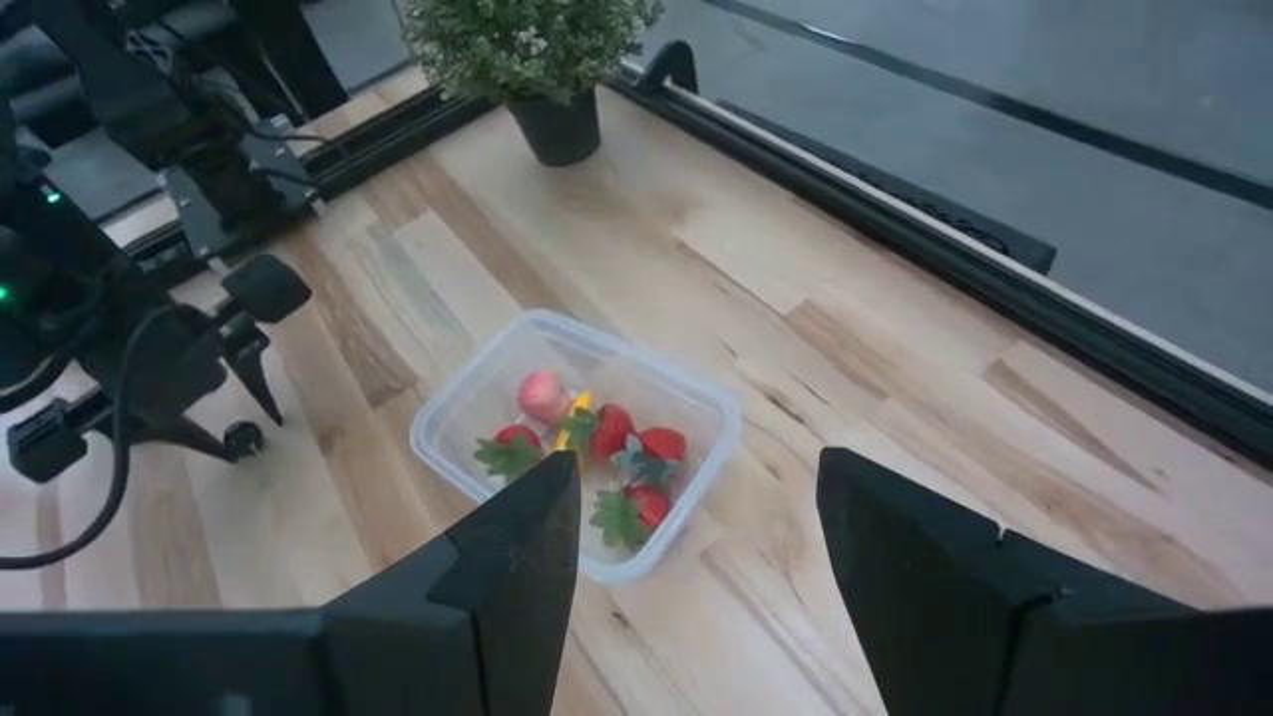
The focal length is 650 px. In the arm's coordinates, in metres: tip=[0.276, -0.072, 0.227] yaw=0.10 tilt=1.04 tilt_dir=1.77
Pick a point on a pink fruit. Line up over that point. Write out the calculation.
Pink fruit: pixel (542, 394)
Spot straight below the gripper: below the image
Gap right in the image: about -0.111 m
Gap up in the image: about 0.184 m
Image right, in the arm's axes = (cos(yaw), sin(yaw)) = (cos(0.10), sin(0.10)) = (0.995, 0.100)
Image up, in the arm's axes = (-sin(yaw), cos(yaw)) = (-0.100, 0.995)
Move = gap right * image right + gap up * image up = -0.111 * (0.995, 0.100) + 0.184 * (-0.100, 0.995) = (-0.129, 0.172) m
Goal = tip + move = (0.276, -0.072) + (-0.129, 0.172) = (0.147, 0.100) m
Length of the move = sqrt((-0.129)^2 + 0.172^2) = 0.215 m
Lined up to begin with (within 0.02 m)? 0.215 >= 0.02, so no
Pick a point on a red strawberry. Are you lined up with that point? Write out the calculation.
Red strawberry: pixel (617, 426)
Spot straight below the gripper: below the image
Gap right in the image: about -0.062 m
Gap up in the image: about 0.154 m
Image right, in the arm's axes = (cos(yaw), sin(yaw)) = (cos(0.10), sin(0.10)) = (0.995, 0.100)
Image up, in the arm's axes = (-sin(yaw), cos(yaw)) = (-0.100, 0.995)
Move = gap right * image right + gap up * image up = -0.062 * (0.995, 0.100) + 0.154 * (-0.100, 0.995) = (-0.077, 0.147) m
Goal = tip + move = (0.276, -0.072) + (-0.077, 0.147) = (0.199, 0.075) m
Length of the move = sqrt((-0.077)^2 + 0.147^2) = 0.166 m
Lined up (within 0.02 m)? 0.166 >= 0.02, so no
